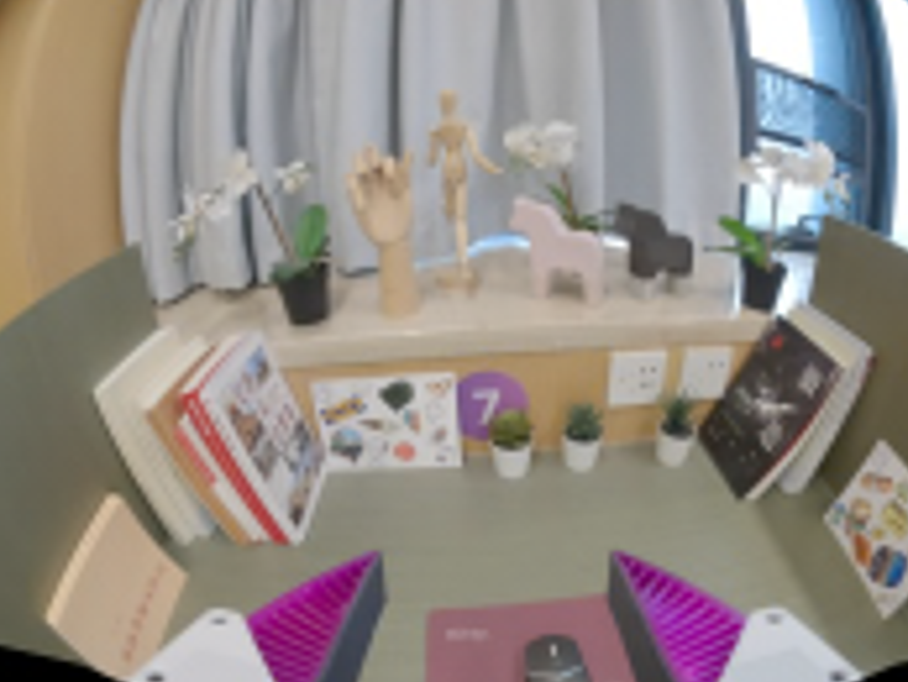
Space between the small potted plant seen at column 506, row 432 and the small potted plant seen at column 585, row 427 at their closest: 5.8 centimetres
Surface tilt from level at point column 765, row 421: 65 degrees
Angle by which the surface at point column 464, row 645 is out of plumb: 90 degrees
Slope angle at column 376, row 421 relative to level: 80 degrees
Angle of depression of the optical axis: 25 degrees
